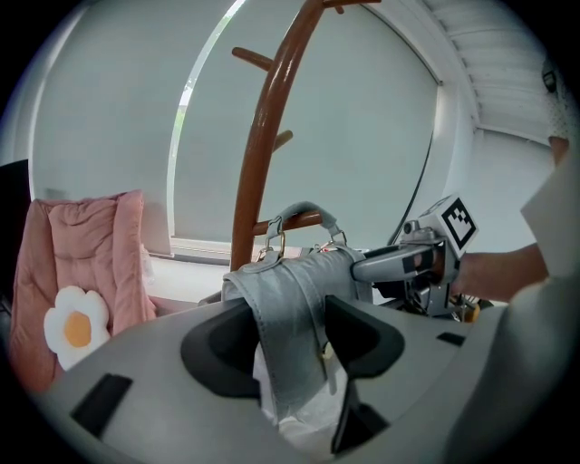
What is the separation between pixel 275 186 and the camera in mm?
629

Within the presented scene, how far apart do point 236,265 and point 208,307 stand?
0.425 ft

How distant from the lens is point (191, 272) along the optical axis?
0.668 m

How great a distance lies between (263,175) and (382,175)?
0.977 meters

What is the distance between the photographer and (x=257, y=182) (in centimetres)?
14.9

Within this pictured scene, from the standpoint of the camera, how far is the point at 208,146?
46.1cm

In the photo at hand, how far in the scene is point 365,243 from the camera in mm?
1049

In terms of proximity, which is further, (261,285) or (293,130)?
(293,130)

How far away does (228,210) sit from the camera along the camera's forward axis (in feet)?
1.978

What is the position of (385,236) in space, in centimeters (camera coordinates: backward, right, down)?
(-111.3, 86.5, 5.9)

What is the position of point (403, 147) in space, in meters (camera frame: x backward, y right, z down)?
(-0.743, 0.825, -0.614)

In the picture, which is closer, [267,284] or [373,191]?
[267,284]

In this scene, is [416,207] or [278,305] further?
[416,207]

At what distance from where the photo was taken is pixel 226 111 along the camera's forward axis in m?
0.421

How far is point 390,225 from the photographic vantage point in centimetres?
106.0

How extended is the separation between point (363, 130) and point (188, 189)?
957 mm

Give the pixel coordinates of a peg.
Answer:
(251,58)

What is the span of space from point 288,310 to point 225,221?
633mm
